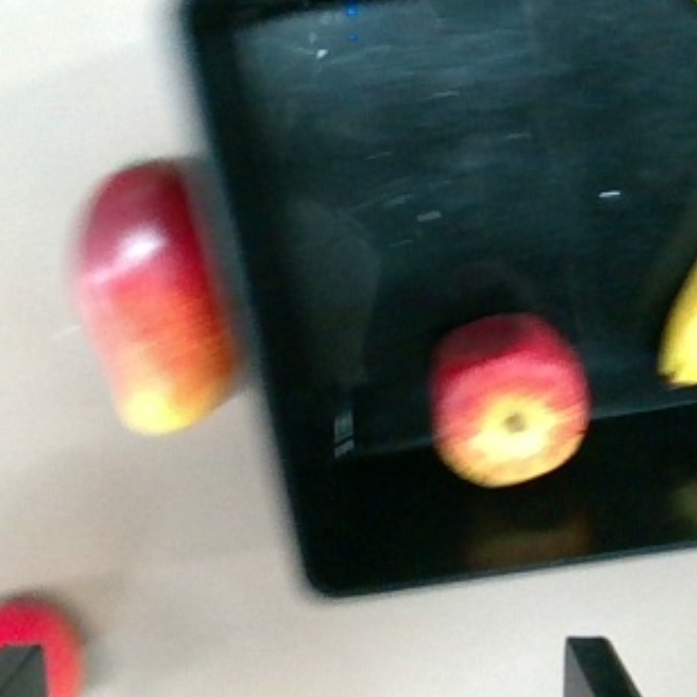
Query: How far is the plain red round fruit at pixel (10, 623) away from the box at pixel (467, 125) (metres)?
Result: about 0.335 m
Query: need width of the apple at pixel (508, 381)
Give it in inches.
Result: about 2.7 in
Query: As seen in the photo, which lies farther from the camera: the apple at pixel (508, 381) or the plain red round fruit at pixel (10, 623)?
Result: the plain red round fruit
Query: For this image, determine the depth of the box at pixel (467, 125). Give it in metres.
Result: about 0.384 m
